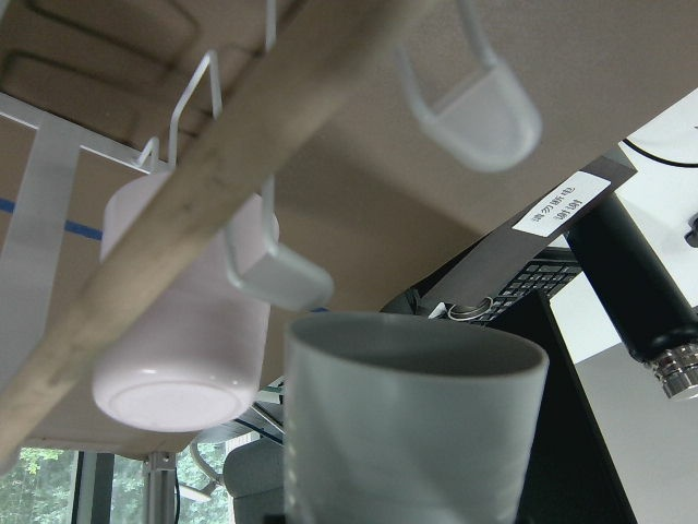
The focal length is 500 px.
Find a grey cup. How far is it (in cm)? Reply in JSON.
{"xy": [414, 425], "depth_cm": 11.5}
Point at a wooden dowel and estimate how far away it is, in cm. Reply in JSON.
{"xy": [218, 218], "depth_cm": 9.2}
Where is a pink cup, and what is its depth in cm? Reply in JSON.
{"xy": [180, 349], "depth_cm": 16.2}
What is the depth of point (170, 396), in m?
0.17
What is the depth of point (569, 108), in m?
0.32
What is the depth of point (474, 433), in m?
0.12
